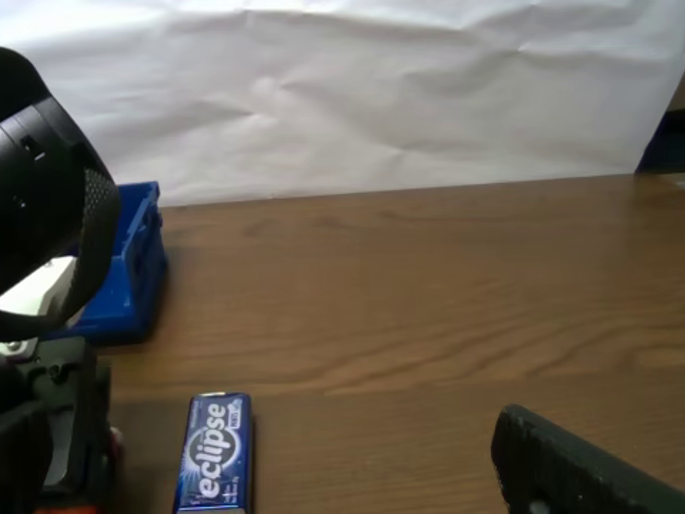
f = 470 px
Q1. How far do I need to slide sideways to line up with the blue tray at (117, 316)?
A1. Left 12.4 cm.

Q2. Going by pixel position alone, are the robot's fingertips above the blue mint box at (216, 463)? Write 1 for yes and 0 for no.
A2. 1.

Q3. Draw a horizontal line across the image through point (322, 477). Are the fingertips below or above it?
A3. Above.

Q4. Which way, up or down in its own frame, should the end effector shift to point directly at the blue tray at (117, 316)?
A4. Down.

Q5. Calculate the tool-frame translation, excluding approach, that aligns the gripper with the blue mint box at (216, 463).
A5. Left 3.5 cm and down 14.4 cm.

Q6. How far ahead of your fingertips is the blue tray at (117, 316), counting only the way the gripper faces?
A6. 21.7 cm.

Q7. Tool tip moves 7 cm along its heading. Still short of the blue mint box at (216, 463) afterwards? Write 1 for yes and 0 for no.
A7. 1

